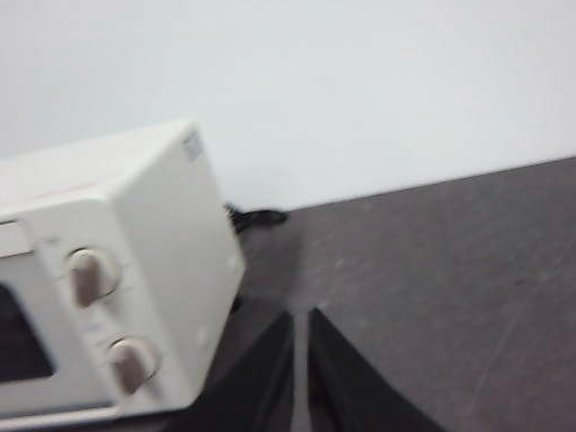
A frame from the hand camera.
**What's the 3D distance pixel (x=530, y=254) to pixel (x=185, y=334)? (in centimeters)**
34.5 centimeters

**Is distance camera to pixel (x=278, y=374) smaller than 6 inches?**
yep

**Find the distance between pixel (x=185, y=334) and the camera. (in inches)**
15.3 inches

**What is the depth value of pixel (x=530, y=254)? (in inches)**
20.2 inches

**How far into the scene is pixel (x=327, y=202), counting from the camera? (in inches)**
30.1 inches

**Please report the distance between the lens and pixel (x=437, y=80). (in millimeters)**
674 millimeters

